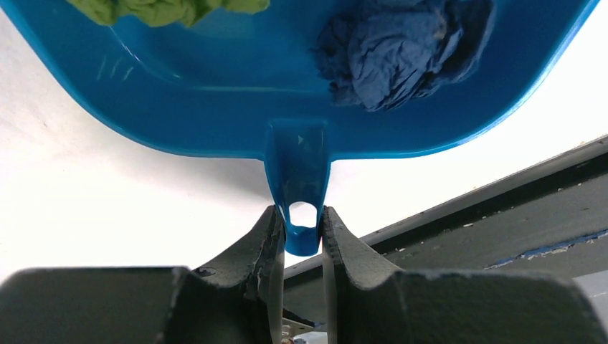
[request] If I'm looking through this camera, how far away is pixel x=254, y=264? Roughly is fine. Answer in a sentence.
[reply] It's 8 cm away.
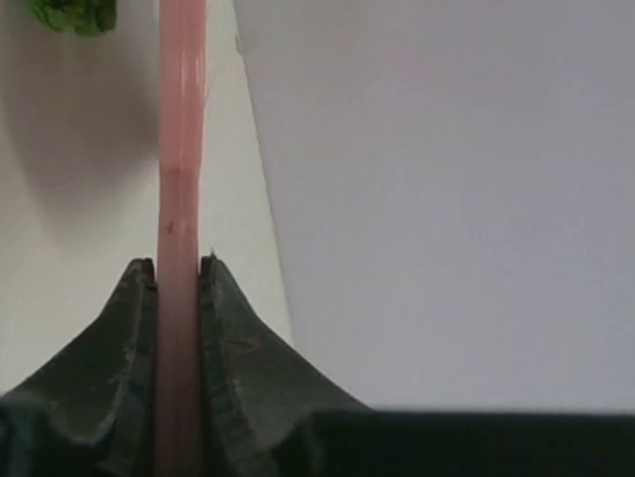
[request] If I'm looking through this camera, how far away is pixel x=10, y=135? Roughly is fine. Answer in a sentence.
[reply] It's 21 cm away.
